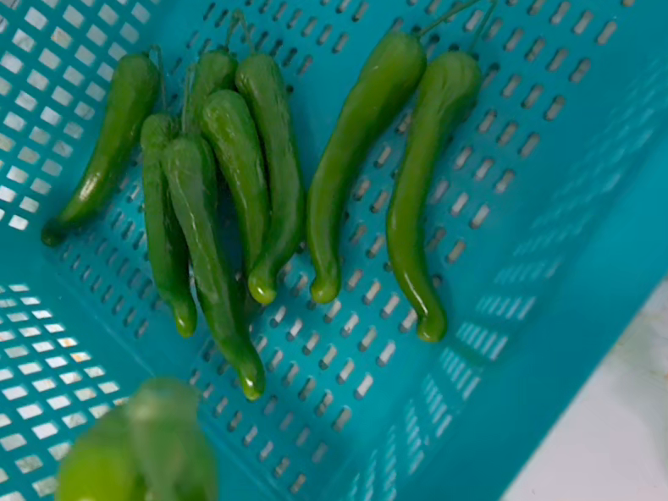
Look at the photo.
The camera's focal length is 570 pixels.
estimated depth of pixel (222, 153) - 24.9 centimeters
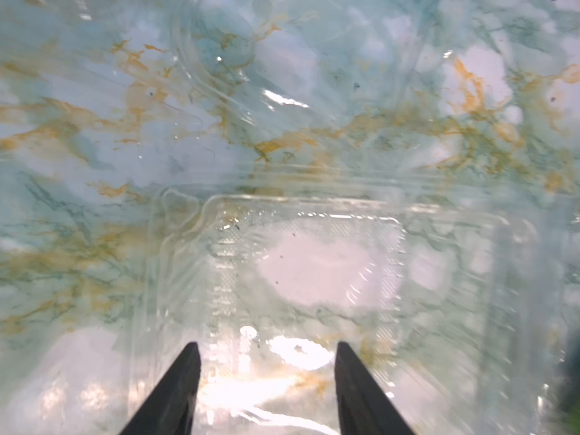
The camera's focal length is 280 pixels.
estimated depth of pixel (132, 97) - 11.2 centimeters
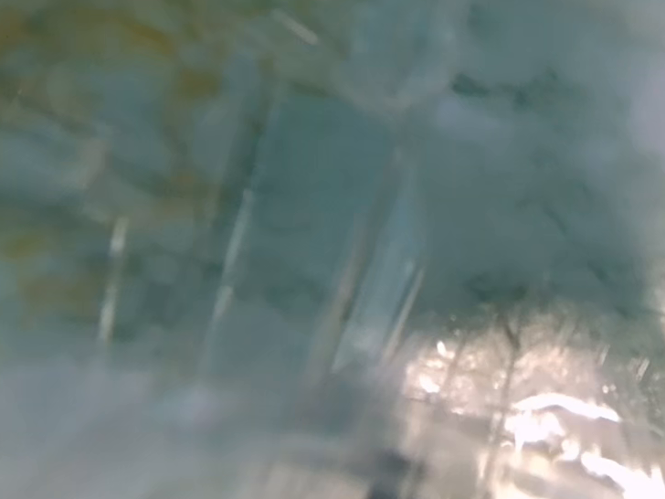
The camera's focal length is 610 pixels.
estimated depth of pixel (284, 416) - 9.7 centimeters
